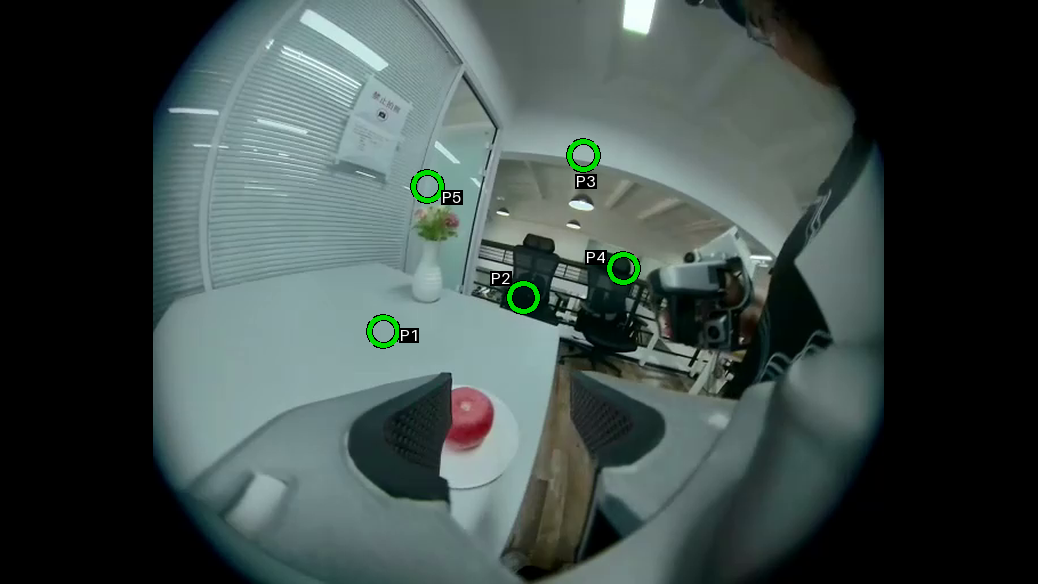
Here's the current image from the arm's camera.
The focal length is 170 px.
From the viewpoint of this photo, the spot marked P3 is 5.3 ft away.
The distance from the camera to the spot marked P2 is 6.2 ft.
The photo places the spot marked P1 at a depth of 1.1 ft.
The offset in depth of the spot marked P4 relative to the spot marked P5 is 1.7 ft.
